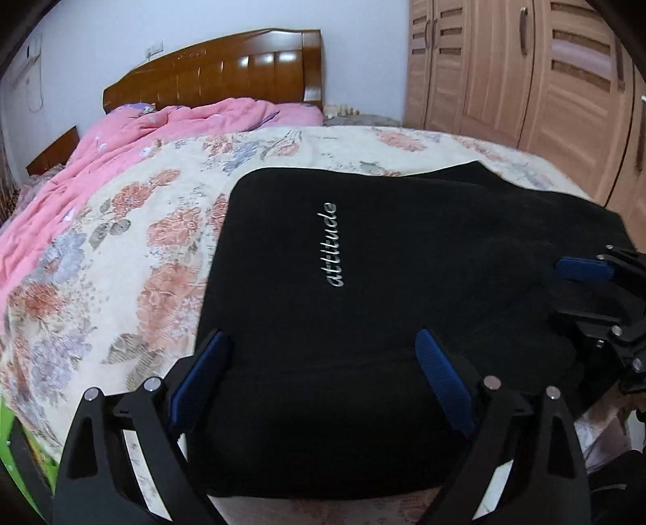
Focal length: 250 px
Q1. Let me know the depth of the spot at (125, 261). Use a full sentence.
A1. Along the camera's viewing axis, the spot at (125, 261) is 19.2 cm out.

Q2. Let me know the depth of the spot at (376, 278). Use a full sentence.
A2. Along the camera's viewing axis, the spot at (376, 278) is 13.7 cm out.

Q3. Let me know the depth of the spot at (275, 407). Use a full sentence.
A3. Along the camera's viewing axis, the spot at (275, 407) is 8.9 cm out.

